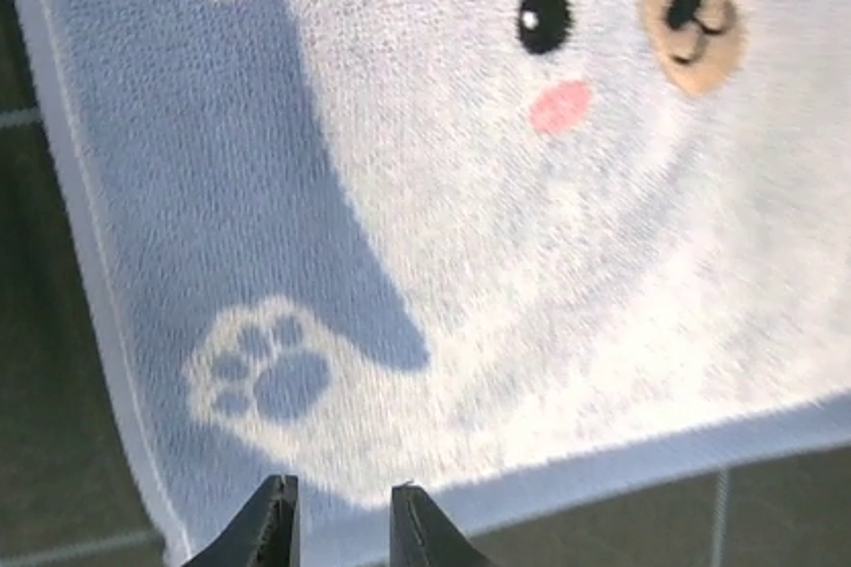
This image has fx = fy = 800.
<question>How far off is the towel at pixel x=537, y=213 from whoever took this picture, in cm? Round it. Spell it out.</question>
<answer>nineteen centimetres</answer>
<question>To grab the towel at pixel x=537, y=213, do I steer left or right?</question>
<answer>right</answer>
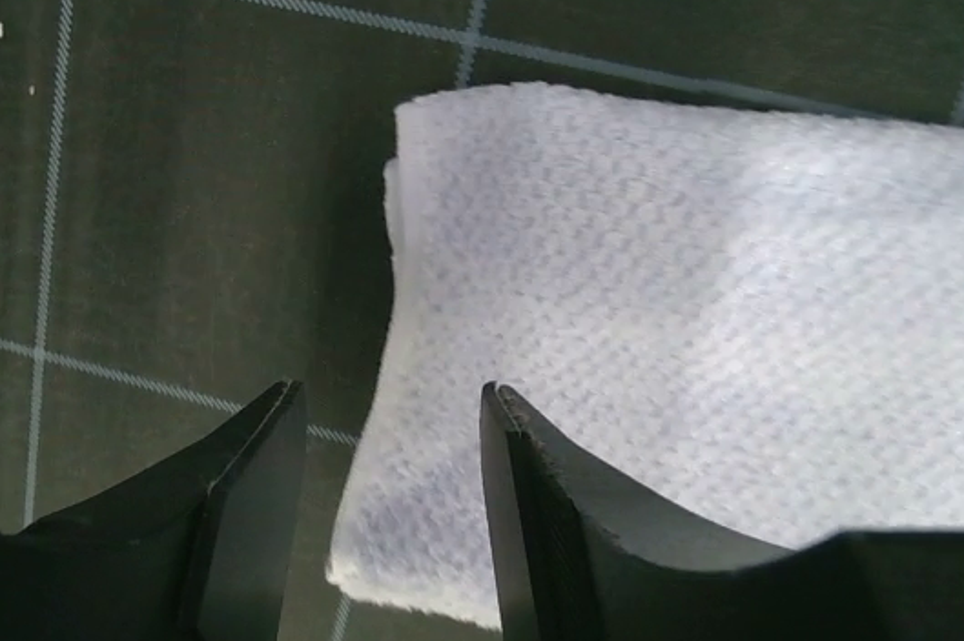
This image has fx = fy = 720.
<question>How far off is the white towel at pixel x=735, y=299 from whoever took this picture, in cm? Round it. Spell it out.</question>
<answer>sixteen centimetres</answer>
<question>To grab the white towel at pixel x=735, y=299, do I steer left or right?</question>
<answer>right</answer>
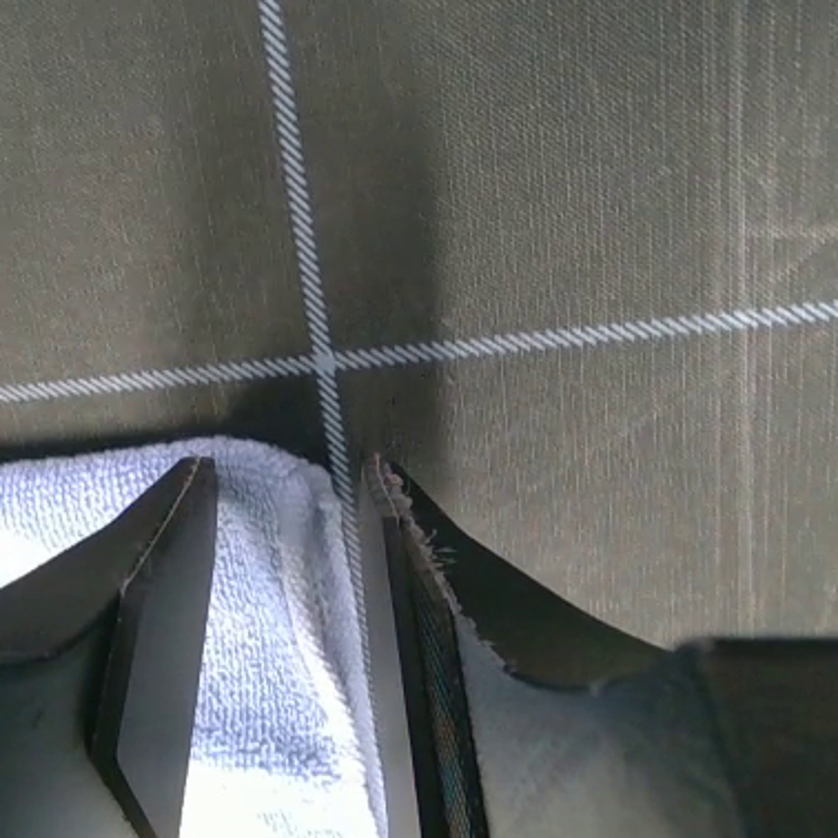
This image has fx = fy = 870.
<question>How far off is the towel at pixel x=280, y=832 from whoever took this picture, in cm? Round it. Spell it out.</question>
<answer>eighteen centimetres</answer>
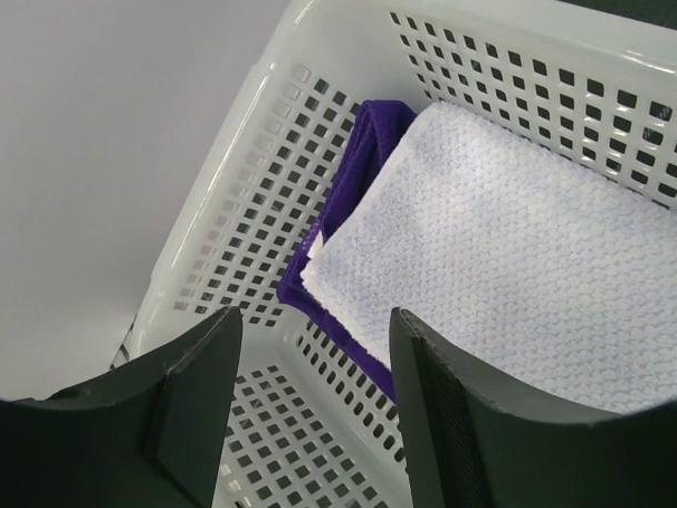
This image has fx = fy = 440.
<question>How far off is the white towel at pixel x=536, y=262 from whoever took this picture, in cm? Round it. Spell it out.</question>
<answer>twenty centimetres</answer>
